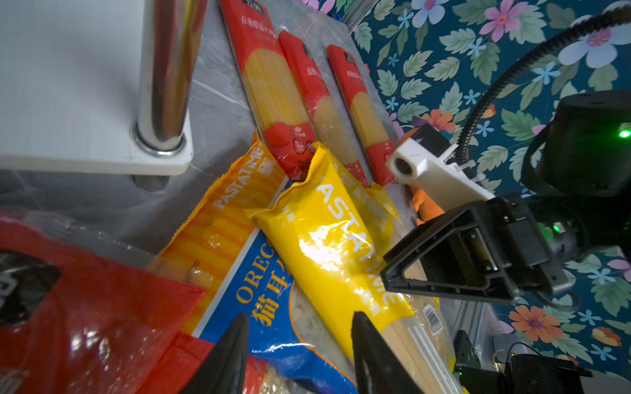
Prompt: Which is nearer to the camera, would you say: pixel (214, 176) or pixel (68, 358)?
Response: Pixel (68, 358)

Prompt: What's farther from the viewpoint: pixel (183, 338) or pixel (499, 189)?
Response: Pixel (499, 189)

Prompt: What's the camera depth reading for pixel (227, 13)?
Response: 29.5 cm

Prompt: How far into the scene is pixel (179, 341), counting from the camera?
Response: 13.8 cm

